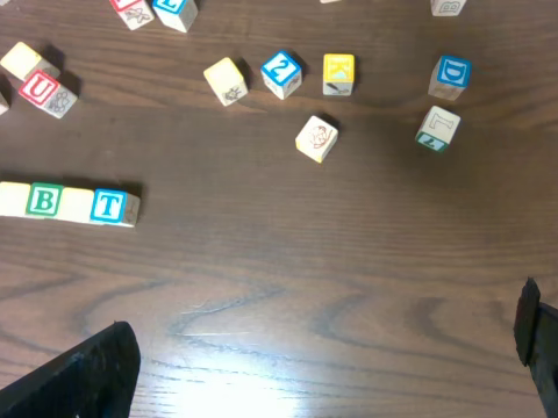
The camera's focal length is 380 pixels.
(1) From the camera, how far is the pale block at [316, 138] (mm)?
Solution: That's 362 millimetres.
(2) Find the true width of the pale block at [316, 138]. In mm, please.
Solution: It measures about 33 millimetres.
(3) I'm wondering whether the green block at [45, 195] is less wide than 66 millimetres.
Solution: Yep
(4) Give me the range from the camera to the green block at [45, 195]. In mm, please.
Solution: I'd say 348 millimetres.
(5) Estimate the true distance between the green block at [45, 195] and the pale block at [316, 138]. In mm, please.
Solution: ~259 millimetres
